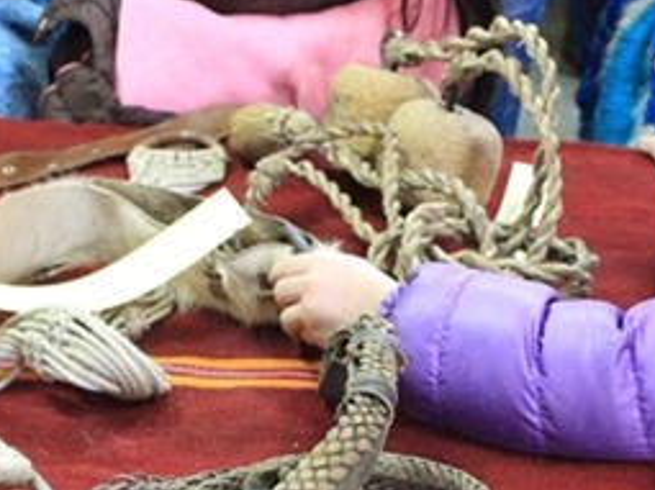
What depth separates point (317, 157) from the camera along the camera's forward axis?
4.45ft

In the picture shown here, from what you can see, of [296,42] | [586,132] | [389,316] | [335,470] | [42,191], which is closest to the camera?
[335,470]

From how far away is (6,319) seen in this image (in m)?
1.13

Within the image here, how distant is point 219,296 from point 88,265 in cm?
13

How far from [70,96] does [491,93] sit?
0.40m

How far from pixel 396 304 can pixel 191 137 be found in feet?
1.46

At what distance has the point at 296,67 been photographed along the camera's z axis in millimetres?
1499

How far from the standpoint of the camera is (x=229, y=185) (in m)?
1.35

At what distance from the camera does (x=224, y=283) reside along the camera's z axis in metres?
1.13

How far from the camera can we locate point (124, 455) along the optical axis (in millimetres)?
983

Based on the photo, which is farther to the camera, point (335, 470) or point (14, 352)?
point (14, 352)

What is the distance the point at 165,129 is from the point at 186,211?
220 mm

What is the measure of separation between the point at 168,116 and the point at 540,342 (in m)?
0.61

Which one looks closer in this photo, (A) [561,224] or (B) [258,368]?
(B) [258,368]

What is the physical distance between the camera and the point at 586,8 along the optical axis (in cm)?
255

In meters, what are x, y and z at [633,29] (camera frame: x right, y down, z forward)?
(0.34, -0.24, 1.84)

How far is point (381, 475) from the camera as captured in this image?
0.92m

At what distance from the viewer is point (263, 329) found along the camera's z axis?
1129 mm

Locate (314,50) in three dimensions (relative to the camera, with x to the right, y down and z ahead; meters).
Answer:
(-0.01, -0.18, 1.51)

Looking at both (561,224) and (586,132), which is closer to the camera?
(561,224)

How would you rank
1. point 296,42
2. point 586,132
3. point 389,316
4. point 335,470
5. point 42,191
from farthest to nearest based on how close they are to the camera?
1. point 586,132
2. point 296,42
3. point 42,191
4. point 389,316
5. point 335,470

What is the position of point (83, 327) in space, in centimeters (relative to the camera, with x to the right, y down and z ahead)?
(-15, 5, 104)

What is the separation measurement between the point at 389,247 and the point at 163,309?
0.53ft
